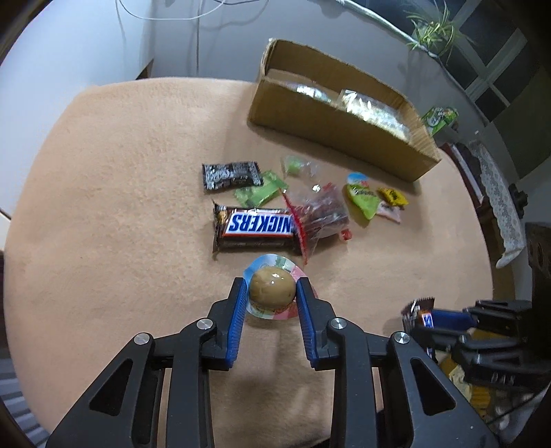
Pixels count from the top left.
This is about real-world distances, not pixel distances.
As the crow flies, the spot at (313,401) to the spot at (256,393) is 0.05 m.
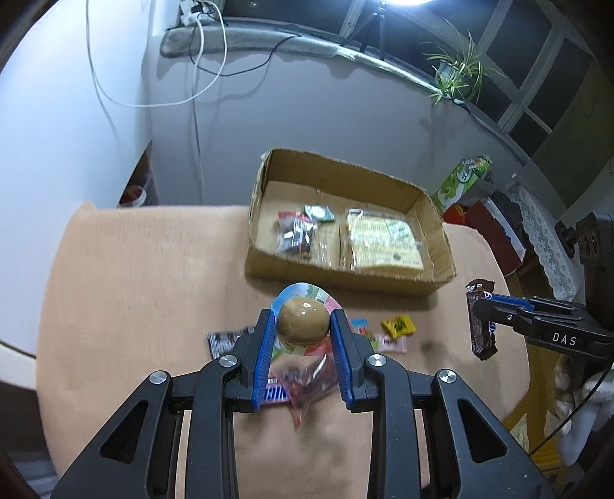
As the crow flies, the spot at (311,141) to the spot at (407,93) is 0.33 m.
